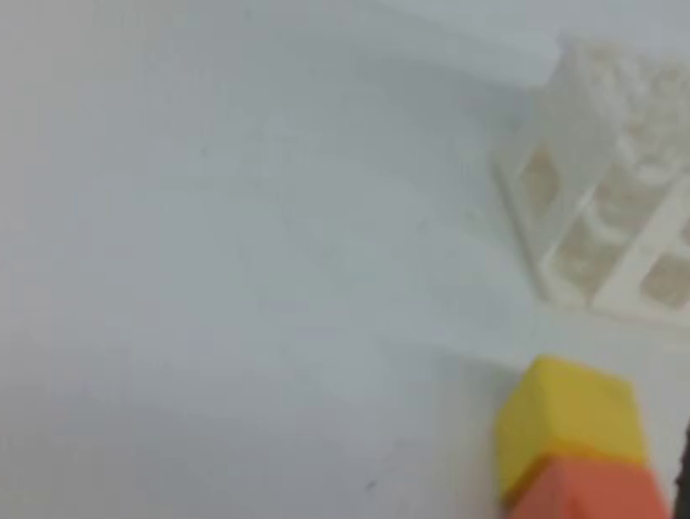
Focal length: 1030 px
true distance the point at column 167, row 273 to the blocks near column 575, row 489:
0.167 m.
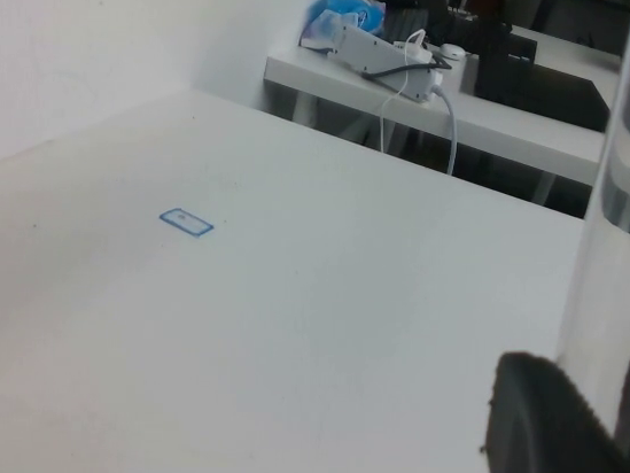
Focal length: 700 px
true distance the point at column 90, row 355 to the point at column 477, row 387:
0.251 m.
